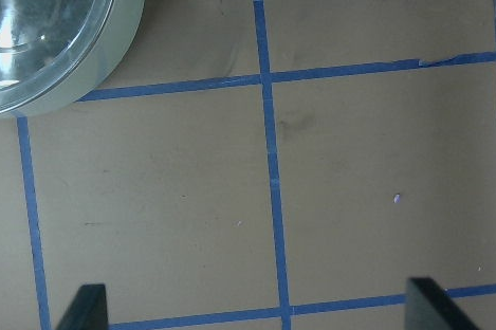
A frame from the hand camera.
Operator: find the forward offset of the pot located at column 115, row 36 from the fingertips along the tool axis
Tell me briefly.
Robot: That'd be 0.236 metres.
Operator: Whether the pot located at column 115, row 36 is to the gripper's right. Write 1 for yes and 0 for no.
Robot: 0
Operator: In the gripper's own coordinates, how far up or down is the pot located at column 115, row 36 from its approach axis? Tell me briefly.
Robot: Estimate: 0.095 metres up.
